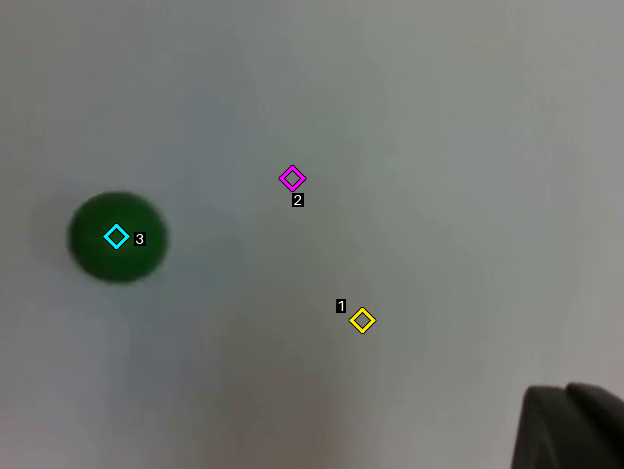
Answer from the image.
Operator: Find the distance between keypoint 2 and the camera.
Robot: 344 mm
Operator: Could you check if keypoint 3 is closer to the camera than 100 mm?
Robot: no
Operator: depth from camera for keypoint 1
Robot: 319 mm
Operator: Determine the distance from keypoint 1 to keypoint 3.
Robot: 124 mm
